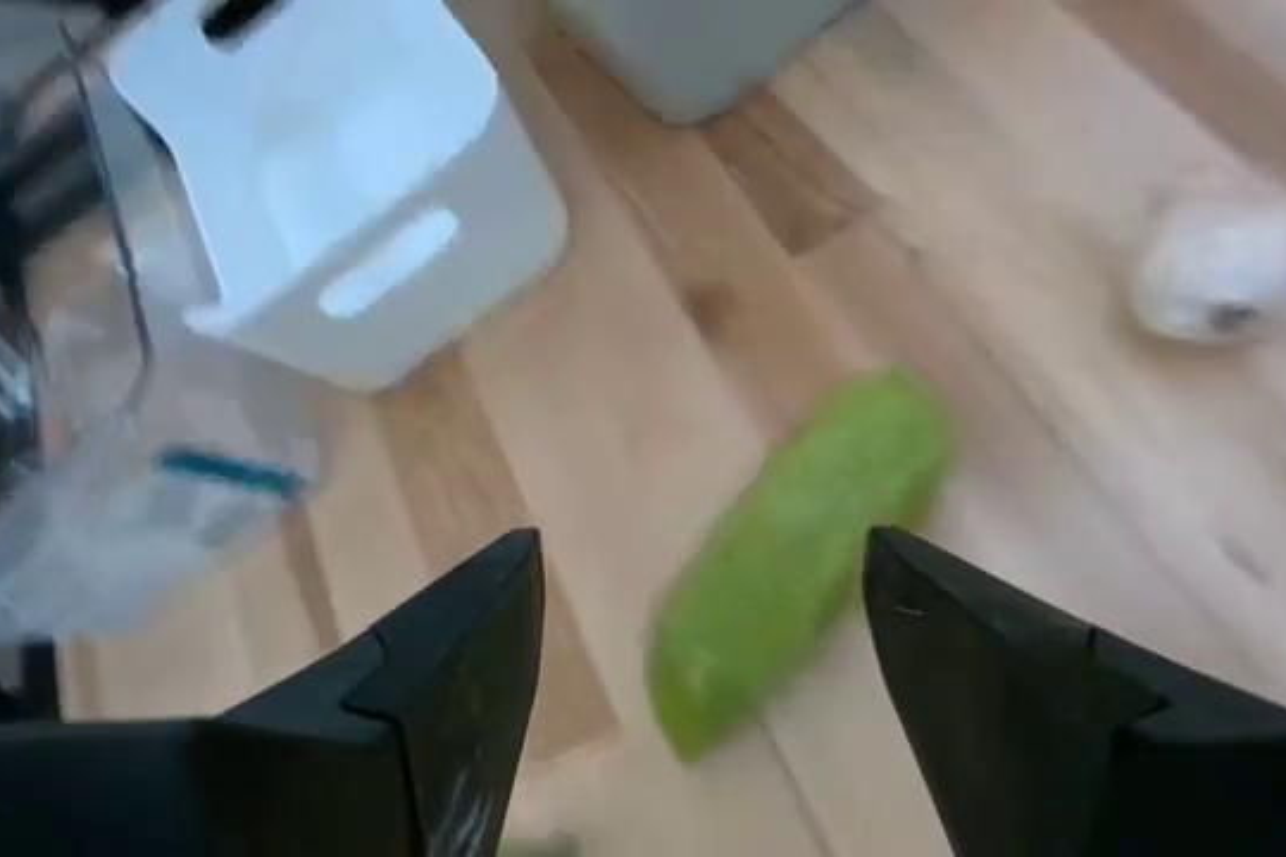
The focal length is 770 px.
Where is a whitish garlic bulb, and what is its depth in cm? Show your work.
Pixel: (1230, 253)
Edges: (1206, 341), (1245, 184)
Size in pixels = sqrt((1245 - 1206)**2 + (341 - 184)**2) = 162 px
True size ~ 4.3 cm
Distance from the camera = focal length * true size / size in pixels = 770 * 4.3 / 162 = 20.4 cm
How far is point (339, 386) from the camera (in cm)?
34.1
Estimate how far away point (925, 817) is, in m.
0.213
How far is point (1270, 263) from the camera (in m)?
0.196
